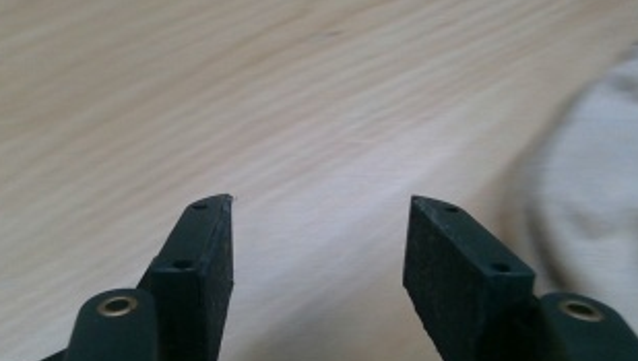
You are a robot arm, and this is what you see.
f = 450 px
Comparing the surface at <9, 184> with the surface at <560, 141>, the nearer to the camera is the surface at <9, 184>.
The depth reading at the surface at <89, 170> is 0.15 meters.
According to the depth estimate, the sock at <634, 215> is 0.16 meters from the camera.
